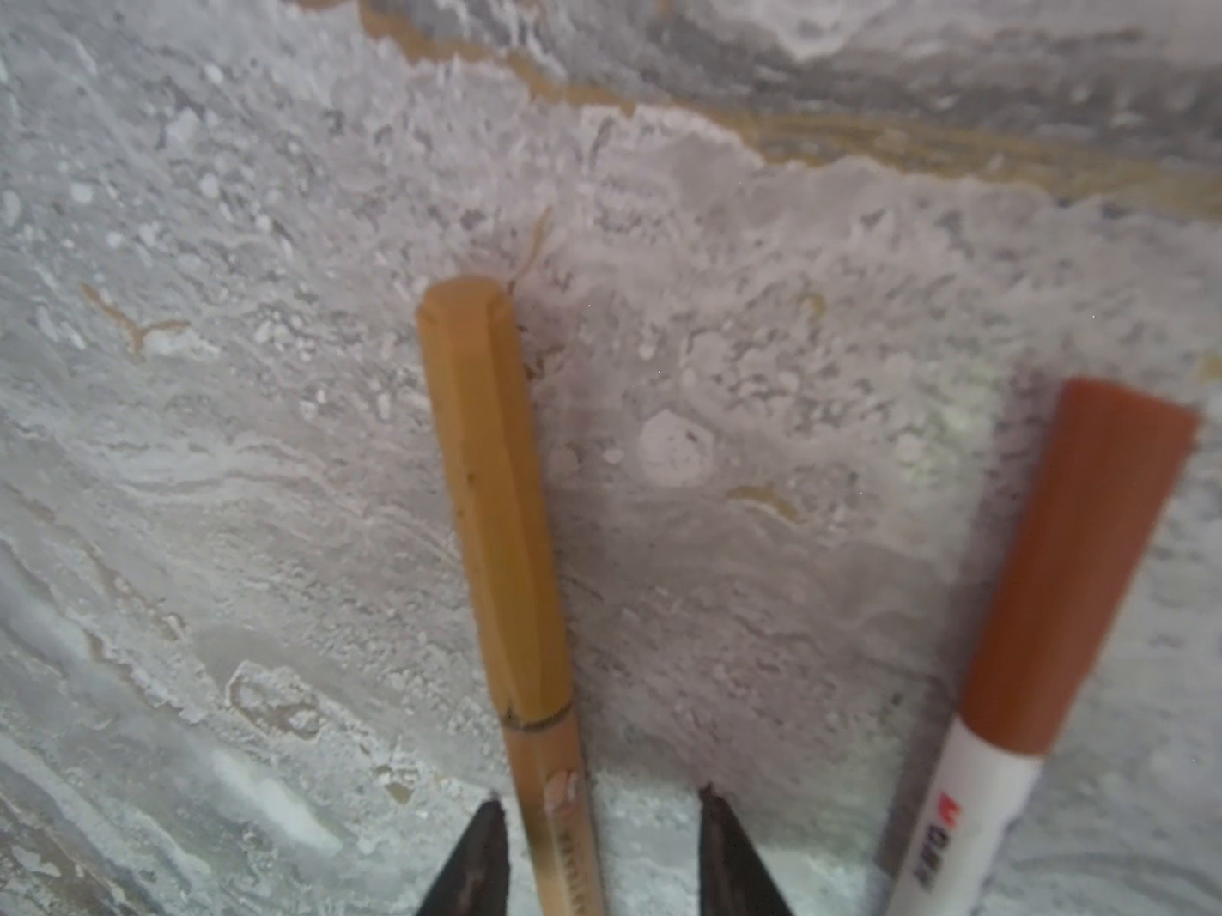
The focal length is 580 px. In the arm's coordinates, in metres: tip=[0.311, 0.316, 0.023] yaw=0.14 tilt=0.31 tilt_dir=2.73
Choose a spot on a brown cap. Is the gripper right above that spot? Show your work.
Brown cap: pixel (1122, 438)
Where the gripper would land: (592, 832)
Error right in the picture: about 0.058 m
Error up in the picture: about 0.063 m
Picture right, in the arm's axes = (cos(yaw), sin(yaw)) = (cos(0.14), sin(0.14)) = (0.990, 0.140)
Picture up, in the arm's axes = (-sin(yaw), cos(yaw)) = (-0.140, 0.990)
Move = error right * picture right + error up * picture up = 0.058 * (0.990, 0.140) + 0.063 * (-0.140, 0.990) = (0.049, 0.070) m
New position = tip + move = (0.311, 0.316) + (0.049, 0.070) = (0.360, 0.386) m
Length of the move = sqrt(0.049^2 + 0.070^2) = 0.085 m
Lined up (within 0.02 m)? 0.085 >= 0.02, so no
